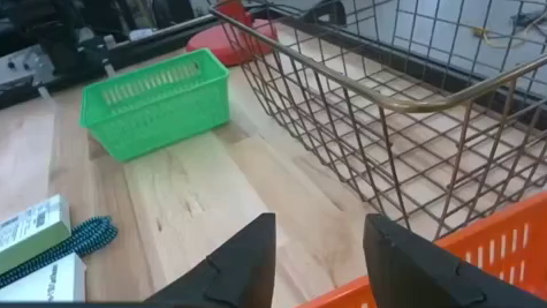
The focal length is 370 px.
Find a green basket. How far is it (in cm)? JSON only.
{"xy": [158, 104], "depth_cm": 36.7}
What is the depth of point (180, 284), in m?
0.06
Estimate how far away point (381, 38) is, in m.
0.53
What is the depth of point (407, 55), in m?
0.42
